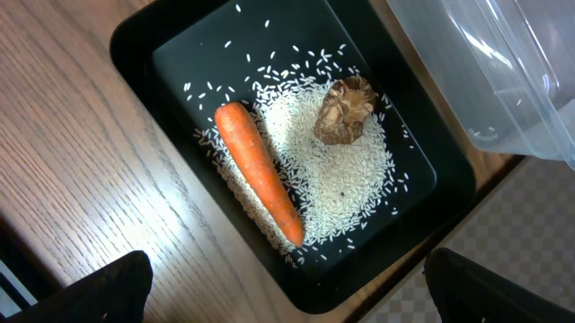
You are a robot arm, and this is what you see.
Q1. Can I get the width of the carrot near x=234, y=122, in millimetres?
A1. I'd estimate 23 millimetres.

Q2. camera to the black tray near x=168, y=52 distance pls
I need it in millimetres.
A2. It's about 246 millimetres away.

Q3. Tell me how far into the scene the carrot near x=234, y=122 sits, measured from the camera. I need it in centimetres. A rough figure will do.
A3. That's 23 centimetres.

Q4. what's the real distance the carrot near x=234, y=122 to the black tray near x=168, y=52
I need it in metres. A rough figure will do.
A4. About 0.09 metres.

